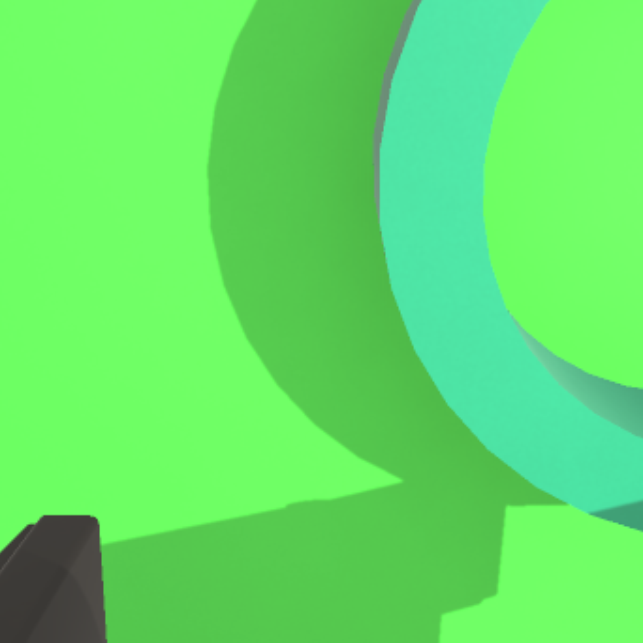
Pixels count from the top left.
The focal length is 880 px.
How far is the roll of tape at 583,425 from the fingertips, broken down into sideways, up-down and forward-back, in centimeters? 2 cm right, 2 cm up, 1 cm forward
How far is point 260,0 from the fingertips, broken down into sideways, up-down and forward-back, in centimeters? 2 cm left, 8 cm up, 3 cm forward
How far is point 47,153 from the fingertips, broken down into sideways, up-down and forward-back, in centimeters? 6 cm left, 5 cm up, 3 cm forward
